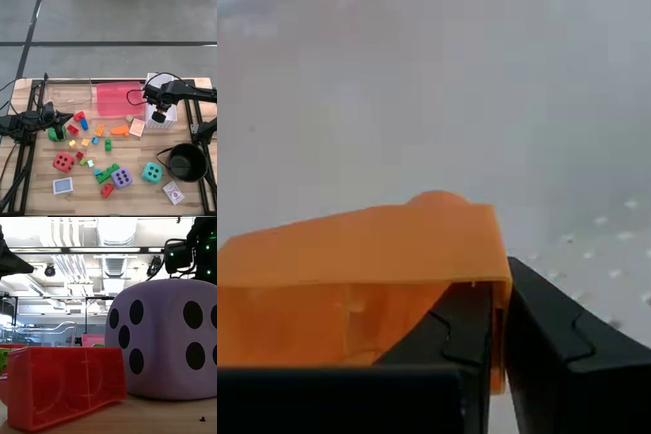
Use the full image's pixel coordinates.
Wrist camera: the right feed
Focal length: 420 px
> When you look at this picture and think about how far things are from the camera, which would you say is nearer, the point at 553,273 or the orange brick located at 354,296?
For the point at 553,273 versus the orange brick located at 354,296, closer to the camera is the orange brick located at 354,296.
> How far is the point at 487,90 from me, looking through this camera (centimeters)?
The distance from the camera to the point at 487,90 is 18.6 cm.
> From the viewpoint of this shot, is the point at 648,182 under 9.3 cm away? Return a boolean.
False
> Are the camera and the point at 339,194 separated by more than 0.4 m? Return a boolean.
False
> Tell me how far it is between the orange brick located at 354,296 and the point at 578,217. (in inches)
The distance of the orange brick located at 354,296 from the point at 578,217 is about 6.0 in.
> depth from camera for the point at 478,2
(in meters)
The estimated depth of the point at 478,2 from the camera is 0.172 m.
